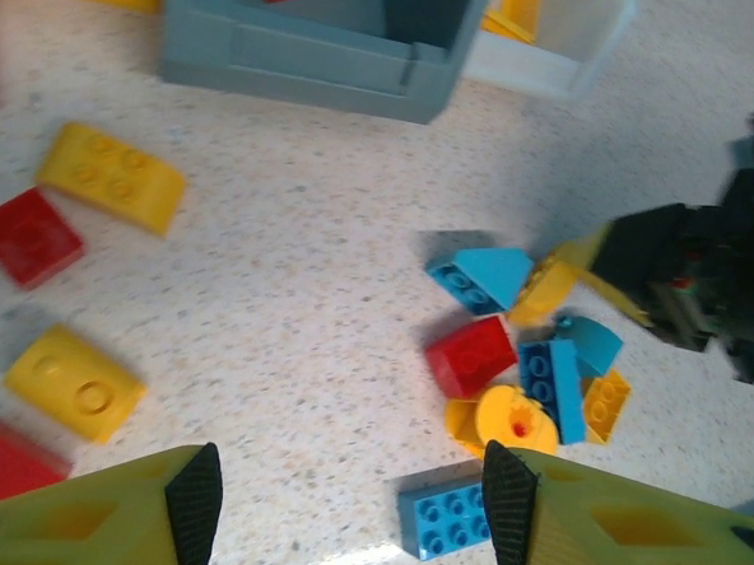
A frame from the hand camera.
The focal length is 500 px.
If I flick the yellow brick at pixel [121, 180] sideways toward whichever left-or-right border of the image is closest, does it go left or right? left
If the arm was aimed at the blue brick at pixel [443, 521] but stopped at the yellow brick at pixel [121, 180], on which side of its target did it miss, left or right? left
